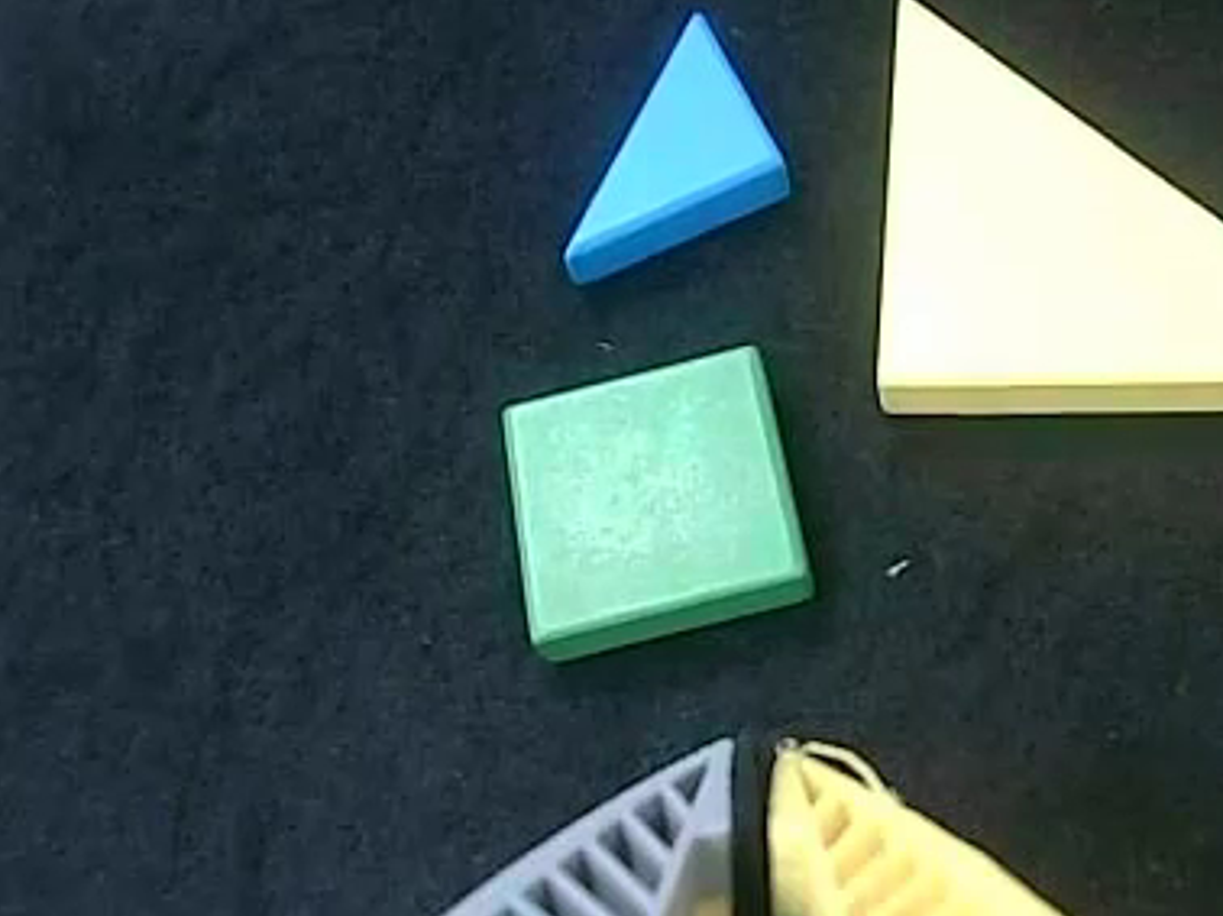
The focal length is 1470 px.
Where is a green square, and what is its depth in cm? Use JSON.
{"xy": [658, 496], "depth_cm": 18.5}
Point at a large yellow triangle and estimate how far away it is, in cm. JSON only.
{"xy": [1066, 276], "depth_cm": 19.4}
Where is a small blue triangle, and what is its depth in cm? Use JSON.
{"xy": [677, 153], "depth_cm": 20.9}
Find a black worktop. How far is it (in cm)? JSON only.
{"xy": [147, 118], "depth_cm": 23.4}
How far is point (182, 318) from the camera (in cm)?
21.6
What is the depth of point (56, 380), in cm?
21.4
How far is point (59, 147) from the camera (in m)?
0.234
